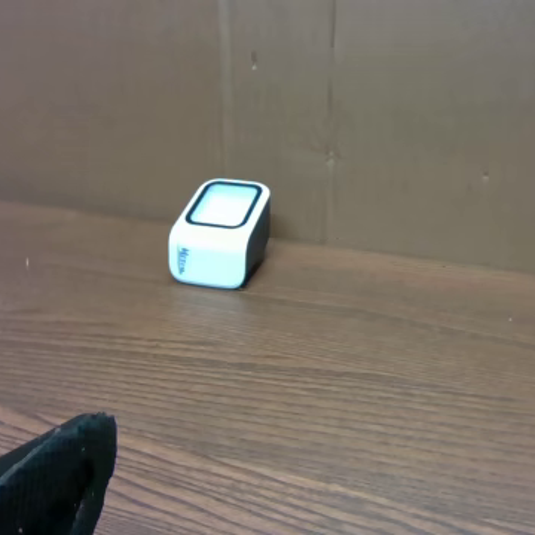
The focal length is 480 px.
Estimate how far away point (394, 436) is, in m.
0.348
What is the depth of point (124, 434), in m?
0.337
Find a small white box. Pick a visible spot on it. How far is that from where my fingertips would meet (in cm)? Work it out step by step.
Where the fingertips would meet: at (340, 442), depth ≈ 9.5 cm
Small white box: at (219, 235), depth ≈ 51.8 cm
Forward = object depth - fingertip depth = 51.8 - 9.5 = 42.3 cm
Right of the fingertips ≈ -13.2 cm
Down from the fingertips ≈ -6.7 cm
Total distance = √(forward² + right² + down²) = √(42.3² + (-13.2)² + (-6.7)²) = 44.8 cm
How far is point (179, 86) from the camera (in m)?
0.634
